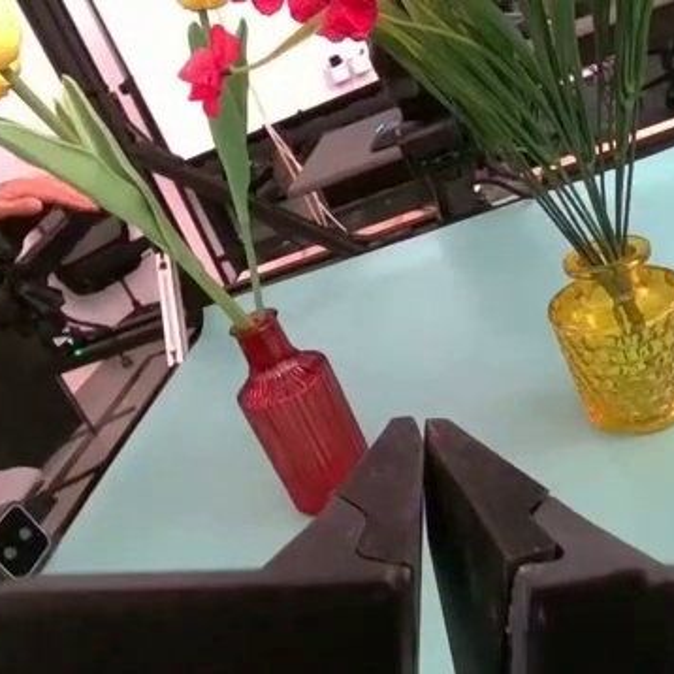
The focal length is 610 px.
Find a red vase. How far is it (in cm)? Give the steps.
Position in the image: (294, 403)
Opposite edges: (256, 432), (340, 385)
Apparent size = √((340 − 256)² + (432 − 385)²) = 96 px
Actual size ≈ 5.6 cm
Distance = focal length × actual size / apparent size = 610 × 5.6 / 96 = 35.6 cm
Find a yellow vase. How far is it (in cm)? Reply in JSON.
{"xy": [620, 311], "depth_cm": 30.7}
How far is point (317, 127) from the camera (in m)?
3.277
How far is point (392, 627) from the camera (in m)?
0.035
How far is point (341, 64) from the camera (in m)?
3.053
